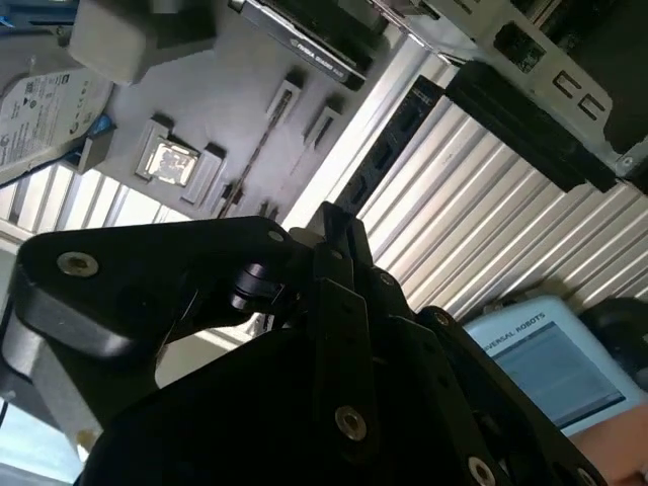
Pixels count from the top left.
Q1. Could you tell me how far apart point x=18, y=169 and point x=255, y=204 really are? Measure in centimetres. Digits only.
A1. 17

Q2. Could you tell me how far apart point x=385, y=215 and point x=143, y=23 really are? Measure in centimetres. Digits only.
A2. 25

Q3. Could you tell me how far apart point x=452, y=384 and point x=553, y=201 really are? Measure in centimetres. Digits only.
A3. 34

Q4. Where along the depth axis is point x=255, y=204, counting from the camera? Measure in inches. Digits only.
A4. 14

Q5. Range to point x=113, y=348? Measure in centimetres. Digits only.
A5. 6

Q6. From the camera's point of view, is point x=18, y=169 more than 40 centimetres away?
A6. no

